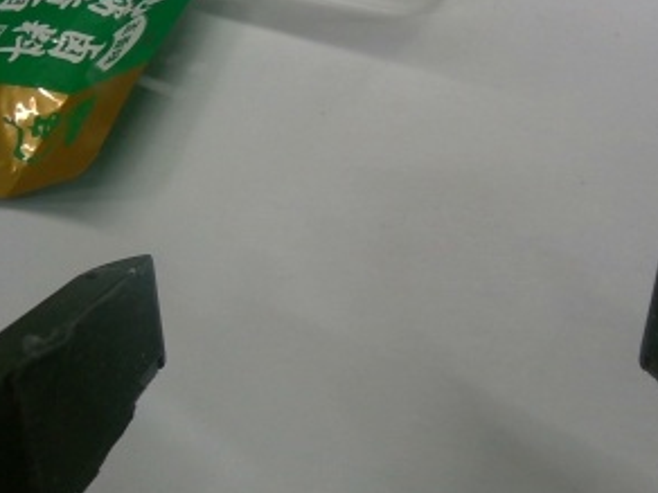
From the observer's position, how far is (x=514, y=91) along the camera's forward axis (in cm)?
20.2

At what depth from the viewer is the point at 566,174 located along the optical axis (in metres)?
0.17

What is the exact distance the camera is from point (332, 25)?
24.4 cm

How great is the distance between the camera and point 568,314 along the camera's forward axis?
147mm

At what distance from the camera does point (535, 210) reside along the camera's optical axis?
0.17 metres

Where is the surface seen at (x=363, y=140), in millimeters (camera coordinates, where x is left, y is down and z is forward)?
(-15, -43, 198)

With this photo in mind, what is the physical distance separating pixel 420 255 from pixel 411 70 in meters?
0.10

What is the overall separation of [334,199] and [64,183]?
115 mm

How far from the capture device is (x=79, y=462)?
0.07 meters

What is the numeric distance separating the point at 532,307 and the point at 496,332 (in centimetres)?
1.5

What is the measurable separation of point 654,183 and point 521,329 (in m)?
0.08

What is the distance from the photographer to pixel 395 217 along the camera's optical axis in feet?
0.57

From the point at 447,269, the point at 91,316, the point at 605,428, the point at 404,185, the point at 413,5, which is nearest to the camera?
the point at 91,316

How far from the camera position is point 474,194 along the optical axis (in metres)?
0.18

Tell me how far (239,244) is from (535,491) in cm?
12.1

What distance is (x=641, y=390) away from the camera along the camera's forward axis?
0.13 meters

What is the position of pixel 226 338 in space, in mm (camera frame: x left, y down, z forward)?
(33, 30, 160)

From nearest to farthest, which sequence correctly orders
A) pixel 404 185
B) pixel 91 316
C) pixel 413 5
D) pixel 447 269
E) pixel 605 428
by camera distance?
1. pixel 91 316
2. pixel 605 428
3. pixel 447 269
4. pixel 404 185
5. pixel 413 5

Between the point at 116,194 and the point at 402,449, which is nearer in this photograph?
the point at 402,449

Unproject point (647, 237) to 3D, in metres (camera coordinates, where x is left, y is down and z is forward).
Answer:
(-0.107, -0.003, 0.157)

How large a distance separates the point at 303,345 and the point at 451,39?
16.1 cm

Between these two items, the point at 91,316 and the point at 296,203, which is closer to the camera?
the point at 91,316

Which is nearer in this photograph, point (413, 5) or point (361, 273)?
point (361, 273)
